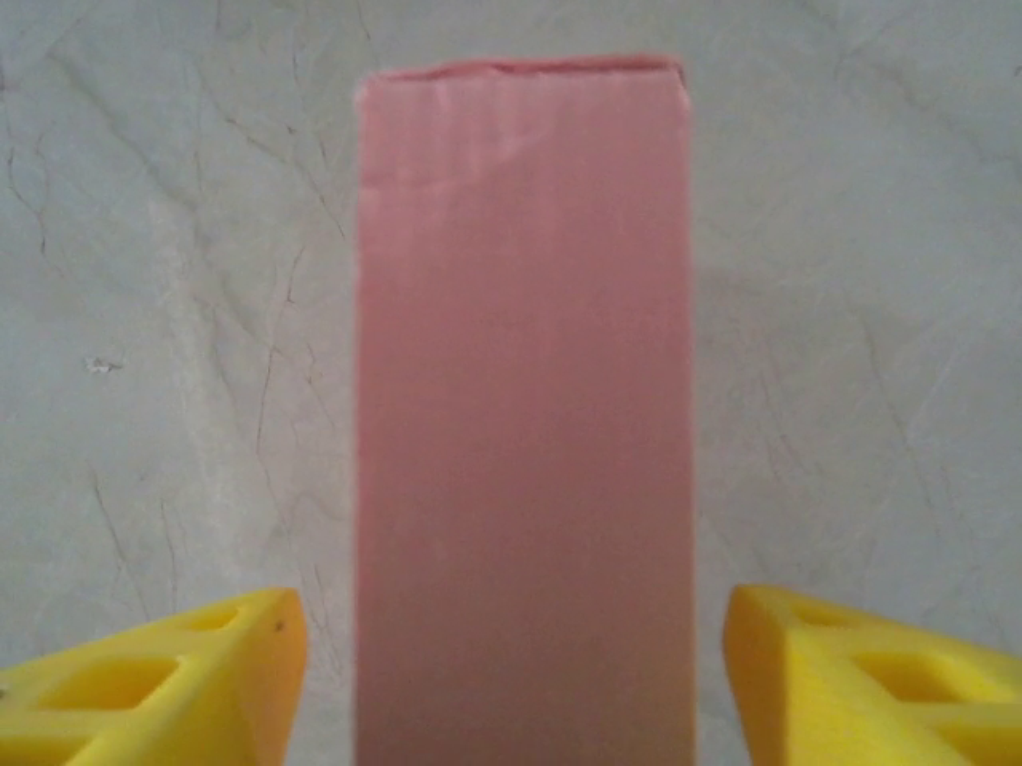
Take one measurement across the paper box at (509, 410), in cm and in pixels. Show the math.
Actual size ≈ 3.9 cm
Opposite edges: (356, 410), (692, 410)
Apparent size = 692 − 356 = 336 px
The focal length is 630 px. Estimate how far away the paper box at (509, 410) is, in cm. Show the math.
Distance = focal length × actual size / apparent size = 630 × 3.9 / 336 = 7.3 cm
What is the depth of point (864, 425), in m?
0.174
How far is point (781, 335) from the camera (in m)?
0.175
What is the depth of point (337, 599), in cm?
17.8
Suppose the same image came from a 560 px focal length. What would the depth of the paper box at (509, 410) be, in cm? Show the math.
Distance = focal length × actual size / apparent size = 560 × 3.9 / 336 = 6.5 cm
